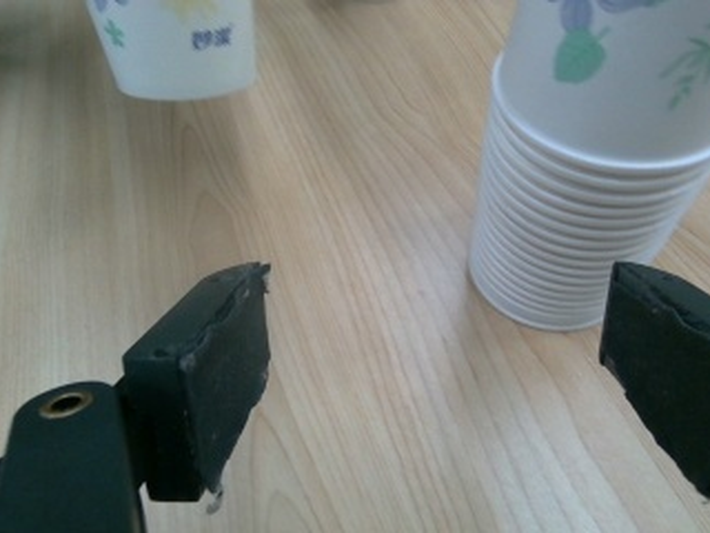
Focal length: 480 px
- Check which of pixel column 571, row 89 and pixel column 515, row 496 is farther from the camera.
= pixel column 515, row 496
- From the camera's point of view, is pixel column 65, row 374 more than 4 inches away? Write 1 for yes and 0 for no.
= 1
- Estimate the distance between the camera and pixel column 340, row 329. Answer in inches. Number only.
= 8.2
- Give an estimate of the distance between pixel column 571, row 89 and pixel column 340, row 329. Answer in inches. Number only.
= 5.2
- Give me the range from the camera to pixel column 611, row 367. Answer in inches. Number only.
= 3.6
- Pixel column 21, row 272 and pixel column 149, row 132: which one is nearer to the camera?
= pixel column 21, row 272
